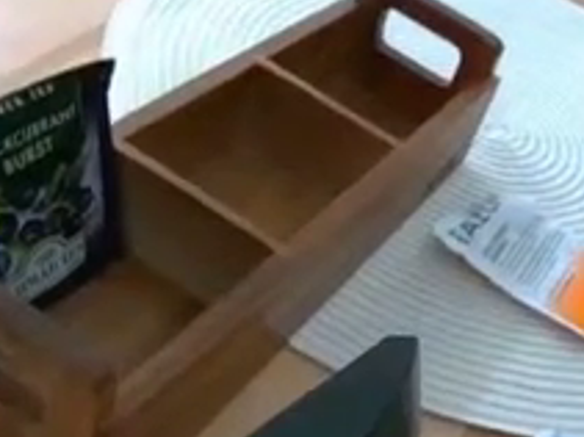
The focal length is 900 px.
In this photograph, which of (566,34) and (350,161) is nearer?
(350,161)

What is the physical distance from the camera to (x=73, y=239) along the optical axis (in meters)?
0.30

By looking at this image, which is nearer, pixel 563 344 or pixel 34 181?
pixel 34 181

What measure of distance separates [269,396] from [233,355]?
36 mm

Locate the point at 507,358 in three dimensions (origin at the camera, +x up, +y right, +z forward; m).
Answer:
(-0.054, 0.083, 0.337)

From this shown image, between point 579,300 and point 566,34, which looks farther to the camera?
point 566,34

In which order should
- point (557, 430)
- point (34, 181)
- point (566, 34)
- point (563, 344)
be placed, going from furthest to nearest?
point (566, 34), point (563, 344), point (557, 430), point (34, 181)

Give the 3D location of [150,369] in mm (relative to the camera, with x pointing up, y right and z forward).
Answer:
(-39, -35, 245)

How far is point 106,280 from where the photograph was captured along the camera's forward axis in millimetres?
313

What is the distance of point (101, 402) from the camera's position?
0.758 ft

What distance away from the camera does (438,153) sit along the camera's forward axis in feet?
1.21

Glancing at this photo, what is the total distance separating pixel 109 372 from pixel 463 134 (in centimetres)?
21.0

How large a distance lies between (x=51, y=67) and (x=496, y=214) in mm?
201

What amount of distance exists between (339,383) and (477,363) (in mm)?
253

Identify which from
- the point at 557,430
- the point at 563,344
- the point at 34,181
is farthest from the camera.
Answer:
the point at 563,344

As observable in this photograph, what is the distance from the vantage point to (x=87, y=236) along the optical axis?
303 mm

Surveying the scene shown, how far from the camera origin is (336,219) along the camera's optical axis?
29.8 cm

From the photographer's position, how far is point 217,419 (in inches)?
11.80

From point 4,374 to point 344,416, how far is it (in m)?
0.19

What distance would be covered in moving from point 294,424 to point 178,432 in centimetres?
20.6

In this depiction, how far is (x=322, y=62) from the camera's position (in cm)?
39.9

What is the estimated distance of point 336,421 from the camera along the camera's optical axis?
0.266ft

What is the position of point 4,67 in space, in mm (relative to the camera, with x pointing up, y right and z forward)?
(62, -115, 405)
